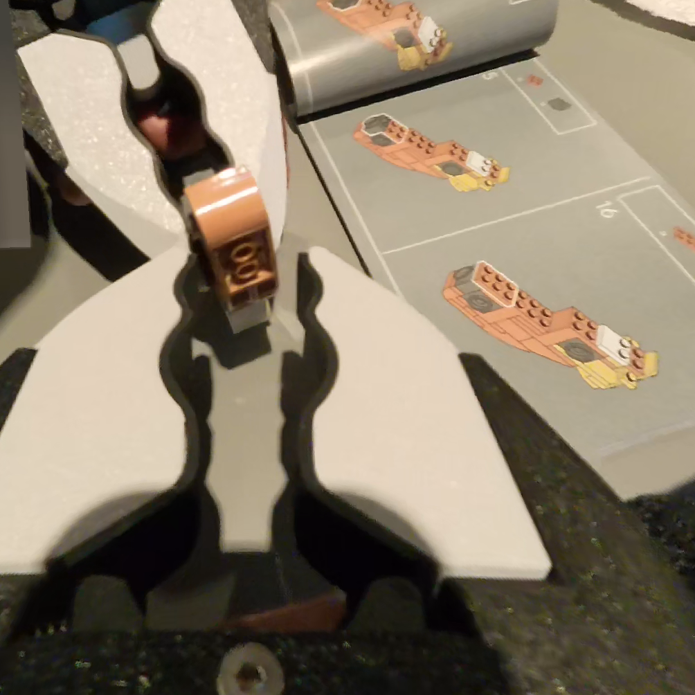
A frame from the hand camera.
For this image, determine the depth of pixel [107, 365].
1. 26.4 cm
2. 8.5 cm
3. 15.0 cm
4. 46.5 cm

2

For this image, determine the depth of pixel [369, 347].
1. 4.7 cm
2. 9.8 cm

2

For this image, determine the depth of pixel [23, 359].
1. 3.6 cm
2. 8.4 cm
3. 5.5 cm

2

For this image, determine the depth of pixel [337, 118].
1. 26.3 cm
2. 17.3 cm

1

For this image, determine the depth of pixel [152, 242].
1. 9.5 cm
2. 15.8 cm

2

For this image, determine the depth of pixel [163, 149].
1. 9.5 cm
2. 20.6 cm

2

